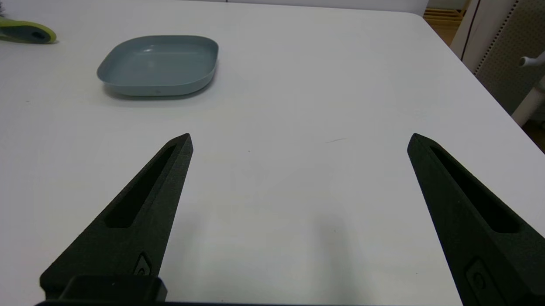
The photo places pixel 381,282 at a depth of 7.9 inches.
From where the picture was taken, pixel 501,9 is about 32.1 inches away.
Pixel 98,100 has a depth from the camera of 13.2 inches.
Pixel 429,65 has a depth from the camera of 16.6 inches.
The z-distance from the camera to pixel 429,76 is 15.7 inches.
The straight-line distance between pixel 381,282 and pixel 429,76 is 12.5 inches.
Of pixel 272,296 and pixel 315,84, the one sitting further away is pixel 315,84.
